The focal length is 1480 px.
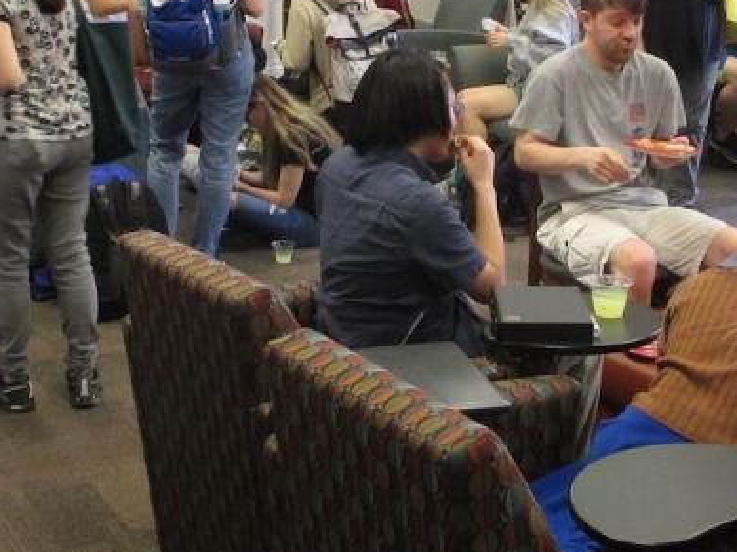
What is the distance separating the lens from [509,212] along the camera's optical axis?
20.1ft

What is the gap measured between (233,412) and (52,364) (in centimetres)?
209

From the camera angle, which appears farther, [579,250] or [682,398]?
[579,250]

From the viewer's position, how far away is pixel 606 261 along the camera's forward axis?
3.85 m

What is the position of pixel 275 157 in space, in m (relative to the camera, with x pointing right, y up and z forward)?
(-0.36, 0.46, 5.69)

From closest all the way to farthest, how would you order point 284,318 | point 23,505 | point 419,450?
point 419,450 < point 284,318 < point 23,505

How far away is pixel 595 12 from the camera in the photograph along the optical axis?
393cm

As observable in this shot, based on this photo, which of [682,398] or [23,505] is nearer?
[682,398]

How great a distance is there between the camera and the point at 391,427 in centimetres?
204

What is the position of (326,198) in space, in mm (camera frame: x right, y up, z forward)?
(-87, 163, 3111)

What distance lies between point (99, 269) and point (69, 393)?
2.56 ft

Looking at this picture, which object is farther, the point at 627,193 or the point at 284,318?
the point at 627,193

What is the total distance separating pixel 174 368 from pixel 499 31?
382 cm

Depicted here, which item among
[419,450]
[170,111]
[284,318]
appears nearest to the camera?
[419,450]

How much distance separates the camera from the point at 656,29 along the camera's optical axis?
19.3ft

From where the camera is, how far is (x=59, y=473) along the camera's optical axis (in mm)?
3907

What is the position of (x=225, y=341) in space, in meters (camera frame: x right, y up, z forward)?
(-0.25, -0.11, 2.65)

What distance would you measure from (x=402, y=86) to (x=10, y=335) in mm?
1764

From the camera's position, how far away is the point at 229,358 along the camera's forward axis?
105 inches

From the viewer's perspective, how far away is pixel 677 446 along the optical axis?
2271 millimetres

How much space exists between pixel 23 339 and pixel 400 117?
1731mm

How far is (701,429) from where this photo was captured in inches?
97.9

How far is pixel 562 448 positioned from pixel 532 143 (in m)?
1.32
